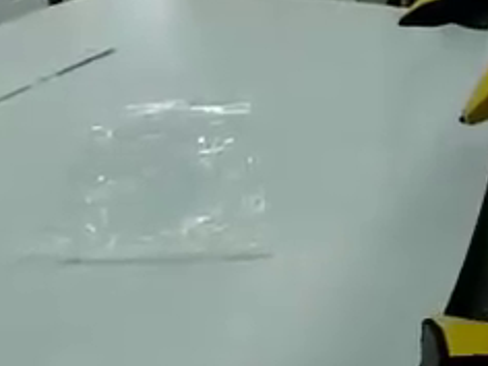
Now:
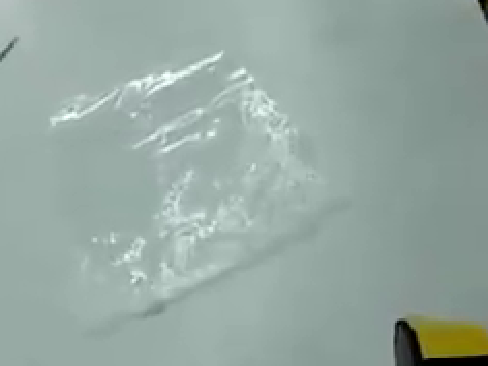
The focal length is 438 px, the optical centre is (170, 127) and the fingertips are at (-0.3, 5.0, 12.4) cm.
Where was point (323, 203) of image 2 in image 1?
[252, 246]
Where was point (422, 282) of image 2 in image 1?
[288, 332]
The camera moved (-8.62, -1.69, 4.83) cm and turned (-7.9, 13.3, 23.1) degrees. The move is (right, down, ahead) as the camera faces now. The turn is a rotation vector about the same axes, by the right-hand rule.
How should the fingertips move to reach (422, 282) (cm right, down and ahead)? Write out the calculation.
In image 1: (288, 332)
Lens distortion: too large to triangulate
Estimated depth ~ 18.2 cm
Right of the camera ~ 12.6 cm
Down from the camera ~ 7.7 cm
From the fingertips = (right, down, depth) - fingertips = (12.6, 7.7, 18.2) - (-0.3, 5.0, 12.4) = (12.9, 2.7, 5.8) cm
Between the fingers? no
